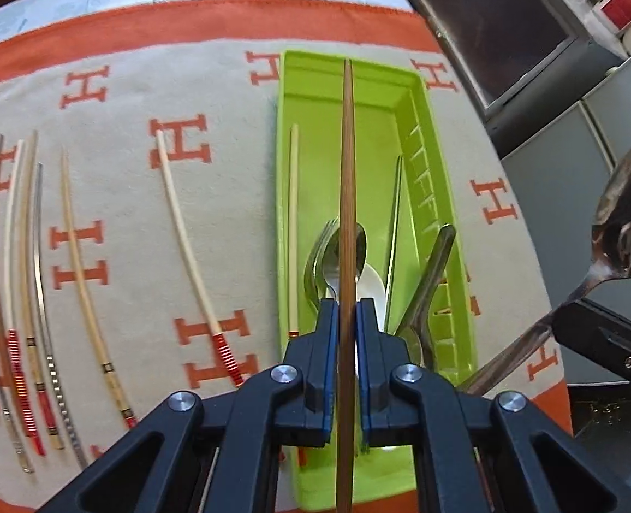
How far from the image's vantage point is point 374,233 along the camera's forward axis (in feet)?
0.786

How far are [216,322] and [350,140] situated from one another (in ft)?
0.440

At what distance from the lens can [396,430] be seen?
0.234ft

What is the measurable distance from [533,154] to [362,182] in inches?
21.54

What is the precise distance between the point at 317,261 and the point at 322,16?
0.268 metres

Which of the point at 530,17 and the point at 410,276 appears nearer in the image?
the point at 410,276

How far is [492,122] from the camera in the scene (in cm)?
64.7

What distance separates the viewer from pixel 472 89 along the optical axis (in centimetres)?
64.0

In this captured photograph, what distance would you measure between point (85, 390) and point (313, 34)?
35.8 cm

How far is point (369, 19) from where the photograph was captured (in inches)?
12.16

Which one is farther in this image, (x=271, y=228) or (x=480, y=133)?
(x=480, y=133)

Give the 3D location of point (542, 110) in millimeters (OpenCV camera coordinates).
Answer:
(482, -303, 550)

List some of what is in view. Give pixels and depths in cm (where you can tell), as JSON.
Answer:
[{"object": "green utensil tray", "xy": [297, 92], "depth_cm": 24.6}, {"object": "fork", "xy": [317, 255], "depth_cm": 21.0}, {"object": "pale chopstick", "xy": [293, 223], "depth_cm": 22.4}, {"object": "brown wooden chopstick", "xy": [346, 179]}, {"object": "metal utensil", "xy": [431, 277], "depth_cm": 21.1}]

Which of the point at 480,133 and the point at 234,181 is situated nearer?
the point at 234,181

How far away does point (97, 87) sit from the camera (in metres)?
0.216

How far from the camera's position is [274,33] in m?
0.271

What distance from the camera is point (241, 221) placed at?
0.729ft

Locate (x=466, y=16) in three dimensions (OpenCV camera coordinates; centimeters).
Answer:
(35.6, -57.1, 59.9)
